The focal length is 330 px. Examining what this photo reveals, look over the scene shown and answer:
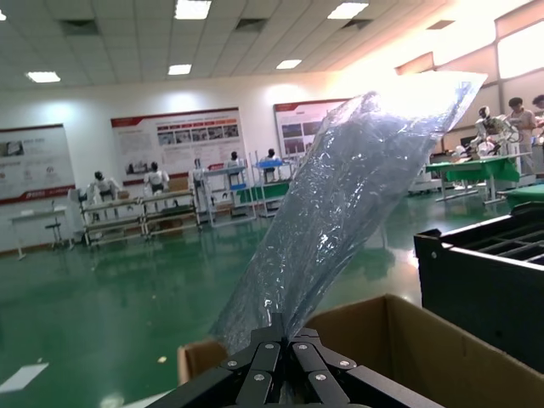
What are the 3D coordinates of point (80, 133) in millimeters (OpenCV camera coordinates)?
(-3837, -1391, 6704)

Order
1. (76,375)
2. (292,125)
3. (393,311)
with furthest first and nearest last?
1. (292,125)
2. (76,375)
3. (393,311)

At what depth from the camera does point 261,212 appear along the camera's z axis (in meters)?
6.471

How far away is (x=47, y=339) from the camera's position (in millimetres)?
2447

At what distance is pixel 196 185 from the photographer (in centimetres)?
634.4

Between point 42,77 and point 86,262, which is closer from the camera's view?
point 86,262

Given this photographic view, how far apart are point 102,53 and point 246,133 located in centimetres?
324.0

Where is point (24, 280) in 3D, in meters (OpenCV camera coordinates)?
(-3.206, 1.013, 4.308)

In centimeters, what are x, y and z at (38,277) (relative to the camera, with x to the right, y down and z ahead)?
(-305.4, 99.1, 436.3)

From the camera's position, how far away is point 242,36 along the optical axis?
5851 millimetres

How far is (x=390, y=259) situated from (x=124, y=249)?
4199 mm

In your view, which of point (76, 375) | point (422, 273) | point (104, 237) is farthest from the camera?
point (104, 237)

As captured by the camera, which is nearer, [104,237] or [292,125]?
[104,237]

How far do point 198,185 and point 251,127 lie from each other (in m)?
2.173

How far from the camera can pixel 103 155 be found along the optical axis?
6.802 meters

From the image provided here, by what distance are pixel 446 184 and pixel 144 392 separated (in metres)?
5.918

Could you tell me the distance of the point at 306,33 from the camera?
612.7 centimetres

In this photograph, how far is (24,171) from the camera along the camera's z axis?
623.8cm

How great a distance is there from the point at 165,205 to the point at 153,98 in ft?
8.471

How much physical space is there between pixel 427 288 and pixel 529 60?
24.025ft

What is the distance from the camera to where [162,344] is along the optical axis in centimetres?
213.8

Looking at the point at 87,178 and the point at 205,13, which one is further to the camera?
the point at 87,178

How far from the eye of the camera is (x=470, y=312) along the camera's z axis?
1.717 feet
